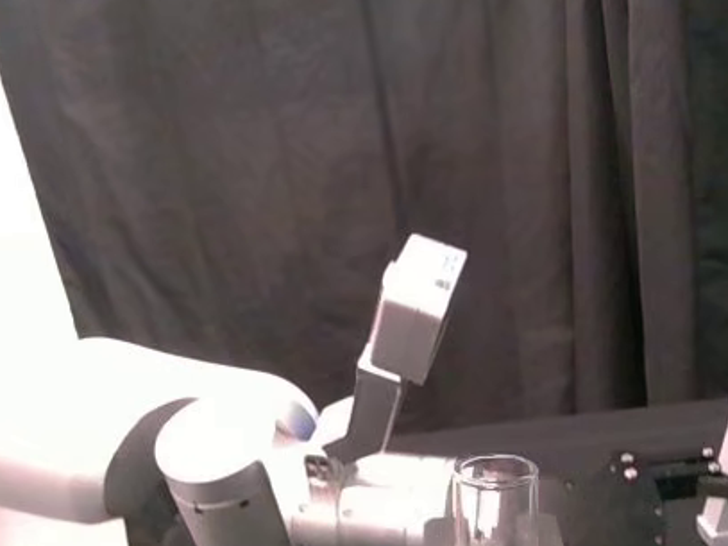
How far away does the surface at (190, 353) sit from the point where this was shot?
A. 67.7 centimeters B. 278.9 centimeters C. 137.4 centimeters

C

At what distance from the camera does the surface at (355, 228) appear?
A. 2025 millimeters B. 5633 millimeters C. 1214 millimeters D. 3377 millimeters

C

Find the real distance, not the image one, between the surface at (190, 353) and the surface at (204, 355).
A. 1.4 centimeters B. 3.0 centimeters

B

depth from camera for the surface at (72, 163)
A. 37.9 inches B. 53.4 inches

B

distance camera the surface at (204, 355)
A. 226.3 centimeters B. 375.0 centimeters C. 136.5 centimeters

C

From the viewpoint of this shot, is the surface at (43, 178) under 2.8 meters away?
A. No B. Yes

B

